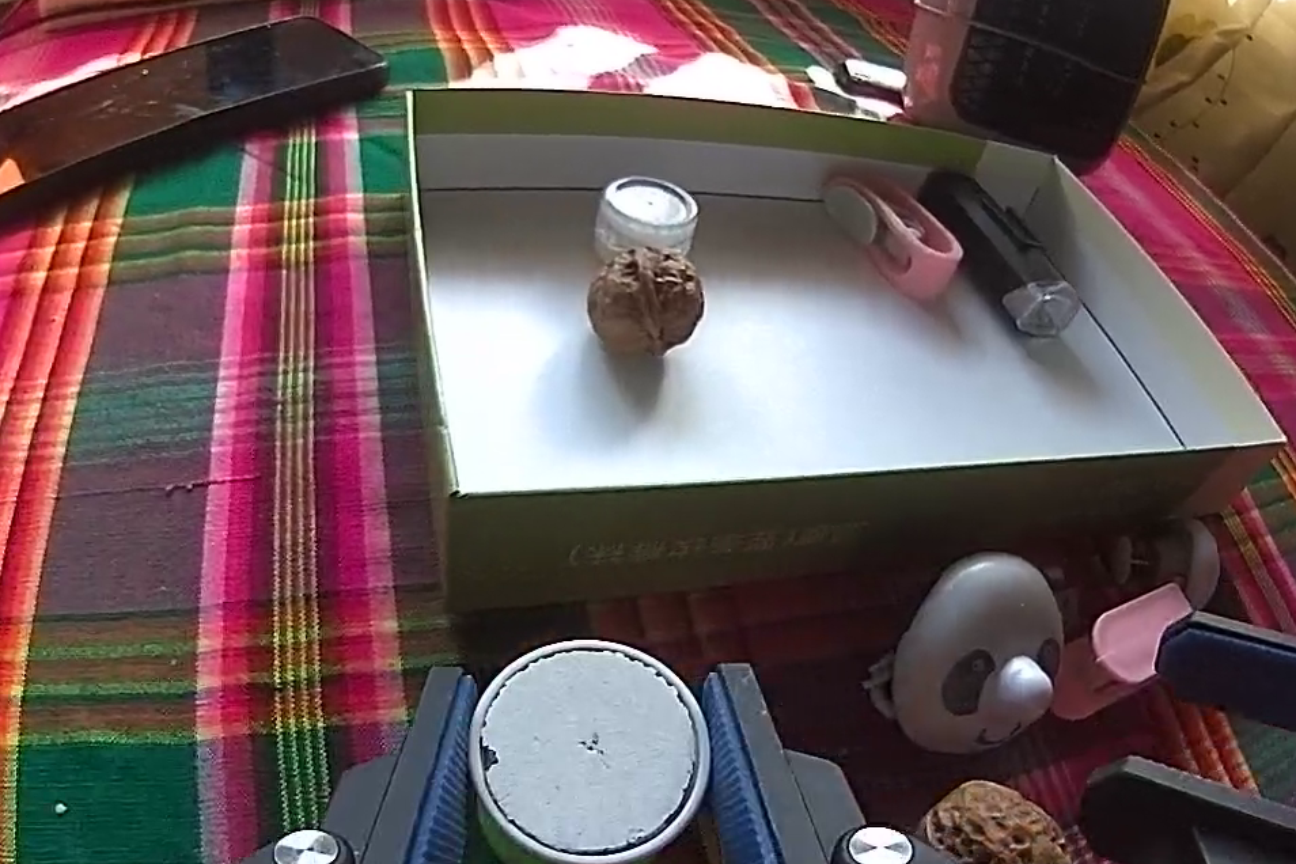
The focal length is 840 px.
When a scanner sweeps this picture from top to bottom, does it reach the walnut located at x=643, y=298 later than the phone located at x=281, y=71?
yes
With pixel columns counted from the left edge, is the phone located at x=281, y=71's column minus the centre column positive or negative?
negative
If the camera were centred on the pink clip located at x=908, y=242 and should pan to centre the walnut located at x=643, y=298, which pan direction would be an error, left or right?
right
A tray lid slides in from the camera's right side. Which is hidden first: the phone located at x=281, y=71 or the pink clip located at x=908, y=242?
the pink clip
